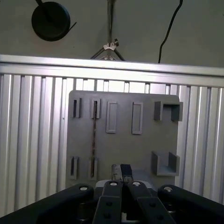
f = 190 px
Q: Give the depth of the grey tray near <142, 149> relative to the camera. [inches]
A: 13.7 inches
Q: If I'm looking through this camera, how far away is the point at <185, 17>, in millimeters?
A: 1154 millimeters
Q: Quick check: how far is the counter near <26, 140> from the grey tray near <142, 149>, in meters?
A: 0.221 meters
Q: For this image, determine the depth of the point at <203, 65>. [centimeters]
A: 116.7 centimeters
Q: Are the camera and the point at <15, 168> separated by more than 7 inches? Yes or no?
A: Yes
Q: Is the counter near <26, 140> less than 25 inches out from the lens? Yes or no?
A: Yes
